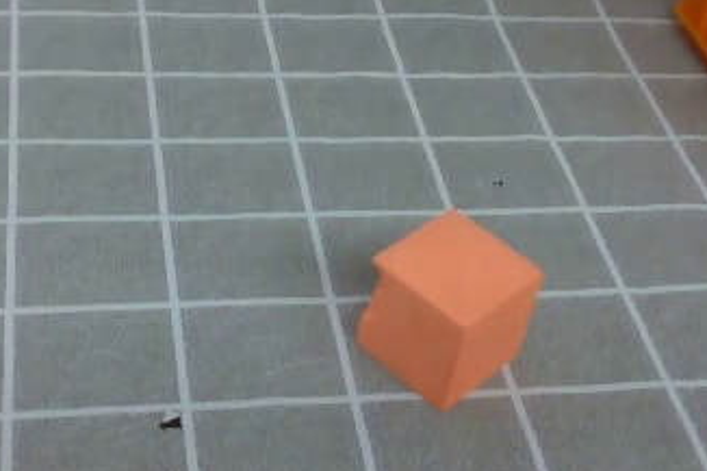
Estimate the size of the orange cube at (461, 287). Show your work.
Actual size: about 5.3 cm
Edges: (393, 372), (499, 240)
Apparent size = sqrt((499 - 393)^2 + (372 - 240)^2) = 169 px
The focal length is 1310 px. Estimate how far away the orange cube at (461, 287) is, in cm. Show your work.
Depth = focal length * actual size / apparent size = 1310 * 5.3 / 169 = 41.1 cm
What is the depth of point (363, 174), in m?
0.491
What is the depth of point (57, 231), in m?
0.449
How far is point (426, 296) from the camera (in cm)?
39.1
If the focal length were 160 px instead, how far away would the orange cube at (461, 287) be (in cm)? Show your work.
Depth = focal length * actual size / apparent size = 160 * 5.3 / 169 = 5.0 cm
